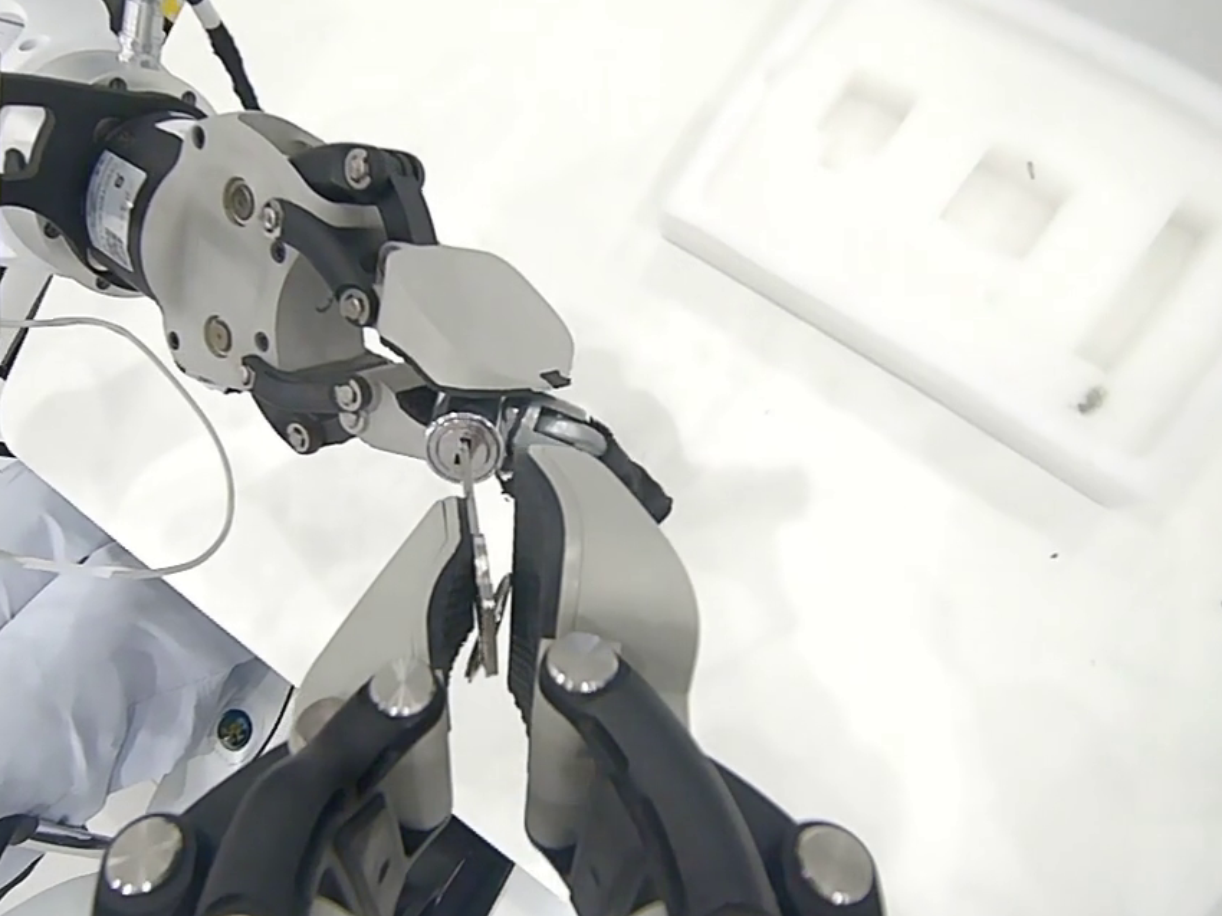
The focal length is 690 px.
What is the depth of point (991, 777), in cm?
37.5
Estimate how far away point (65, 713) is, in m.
0.682
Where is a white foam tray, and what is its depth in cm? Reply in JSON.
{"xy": [1005, 202], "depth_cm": 35.9}
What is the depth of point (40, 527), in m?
0.715
